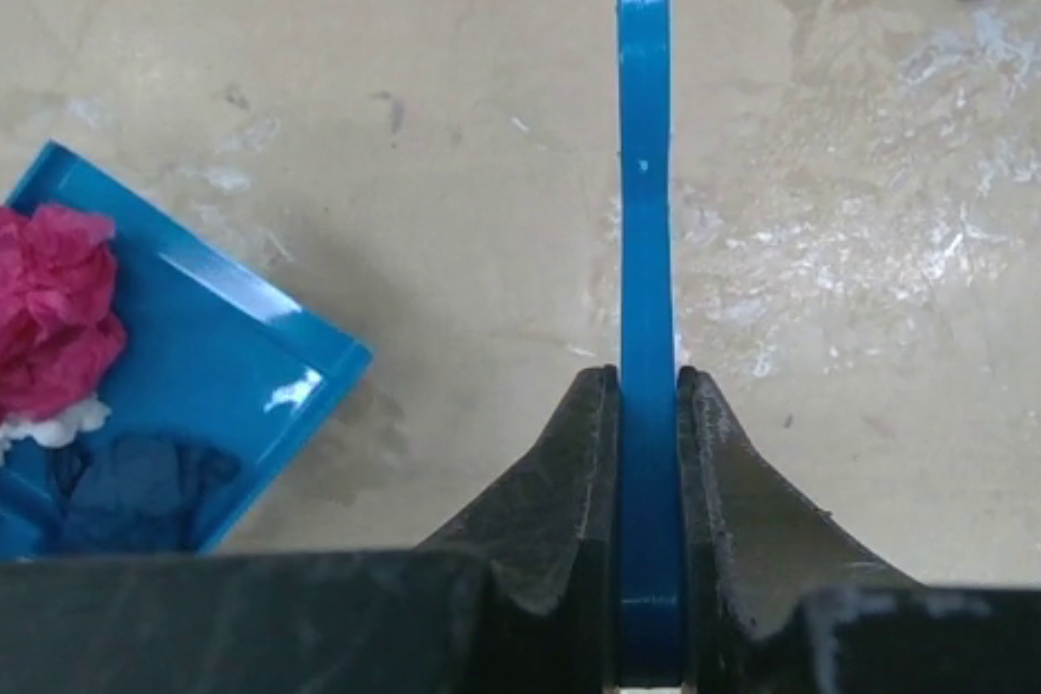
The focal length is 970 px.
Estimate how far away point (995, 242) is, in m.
0.393
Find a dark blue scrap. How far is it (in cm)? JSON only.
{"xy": [130, 483], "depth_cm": 31.0}
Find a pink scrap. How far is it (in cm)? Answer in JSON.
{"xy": [45, 338], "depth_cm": 29.8}
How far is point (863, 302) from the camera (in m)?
0.394
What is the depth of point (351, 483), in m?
0.400
